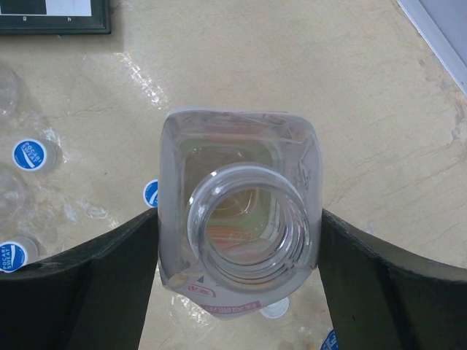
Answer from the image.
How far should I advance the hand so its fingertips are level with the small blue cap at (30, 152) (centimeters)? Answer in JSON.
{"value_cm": 9.4}
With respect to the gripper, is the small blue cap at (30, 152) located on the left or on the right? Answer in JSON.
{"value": "left"}
